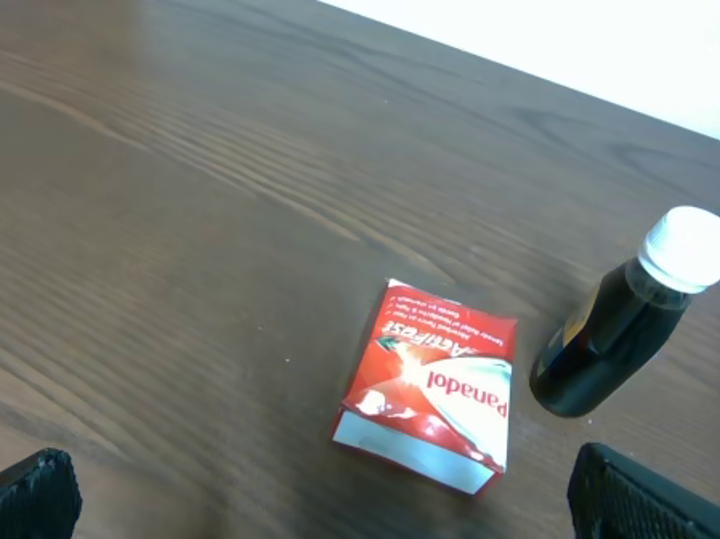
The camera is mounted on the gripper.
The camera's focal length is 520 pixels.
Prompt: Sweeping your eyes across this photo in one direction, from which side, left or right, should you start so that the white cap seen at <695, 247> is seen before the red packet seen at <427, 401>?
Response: right

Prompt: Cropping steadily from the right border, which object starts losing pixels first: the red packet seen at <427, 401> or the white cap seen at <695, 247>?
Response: the white cap

